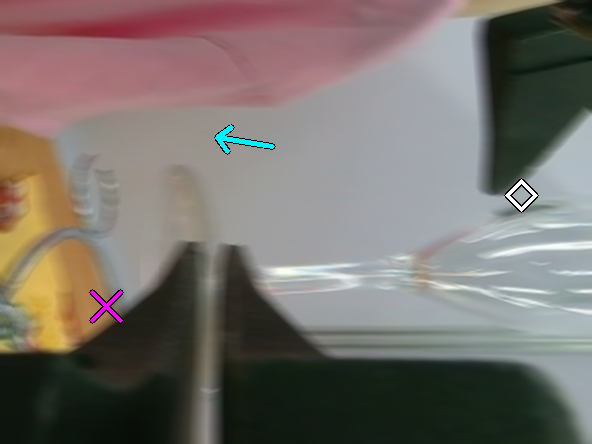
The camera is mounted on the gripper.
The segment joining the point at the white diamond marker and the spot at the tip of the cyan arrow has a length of 413 millimeters.
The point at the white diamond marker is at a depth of 778 millimeters.
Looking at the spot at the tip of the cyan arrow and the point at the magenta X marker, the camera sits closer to the spot at the tip of the cyan arrow.
